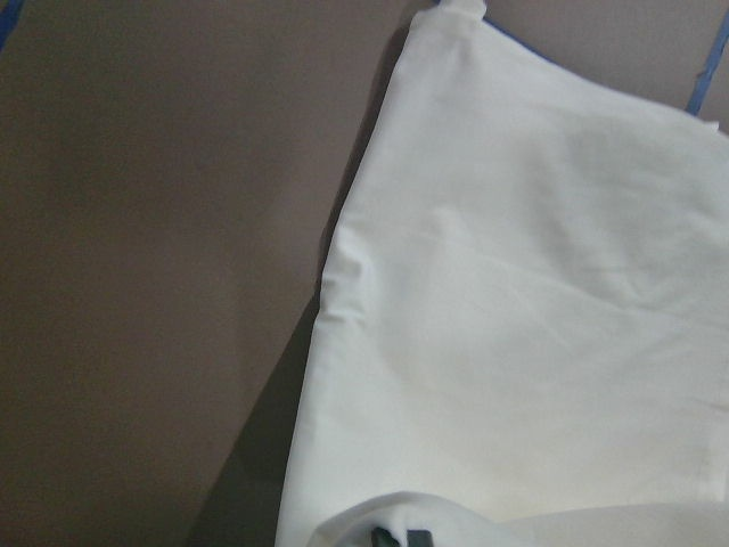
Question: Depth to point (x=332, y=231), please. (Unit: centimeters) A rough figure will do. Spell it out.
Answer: thirty-two centimetres

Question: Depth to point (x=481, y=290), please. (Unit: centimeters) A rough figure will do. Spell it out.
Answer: thirty-three centimetres

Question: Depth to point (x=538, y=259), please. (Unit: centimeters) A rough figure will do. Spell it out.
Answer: thirty-four centimetres

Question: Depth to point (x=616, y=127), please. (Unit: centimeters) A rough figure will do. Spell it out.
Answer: thirty-five centimetres

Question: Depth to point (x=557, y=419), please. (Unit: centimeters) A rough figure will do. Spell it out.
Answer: thirty-four centimetres

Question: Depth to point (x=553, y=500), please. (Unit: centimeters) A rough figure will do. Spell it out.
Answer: thirty-three centimetres

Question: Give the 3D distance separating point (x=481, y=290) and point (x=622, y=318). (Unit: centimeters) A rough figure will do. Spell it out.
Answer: ten centimetres

